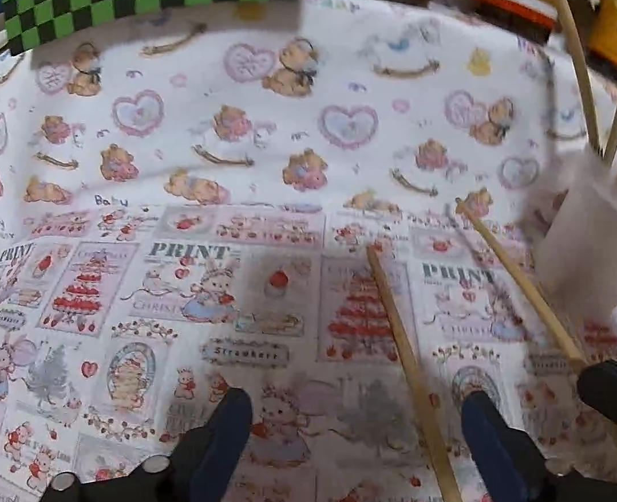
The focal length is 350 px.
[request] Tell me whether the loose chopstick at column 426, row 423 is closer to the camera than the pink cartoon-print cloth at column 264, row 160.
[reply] Yes
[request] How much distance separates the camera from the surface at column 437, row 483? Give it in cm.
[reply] About 12.1 cm
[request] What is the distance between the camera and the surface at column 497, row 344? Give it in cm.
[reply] About 17.6 cm
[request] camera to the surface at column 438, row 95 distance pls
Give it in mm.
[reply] About 191 mm
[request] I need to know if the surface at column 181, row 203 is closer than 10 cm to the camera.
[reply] No
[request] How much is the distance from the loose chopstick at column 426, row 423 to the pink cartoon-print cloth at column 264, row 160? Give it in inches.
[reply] About 7.3 in
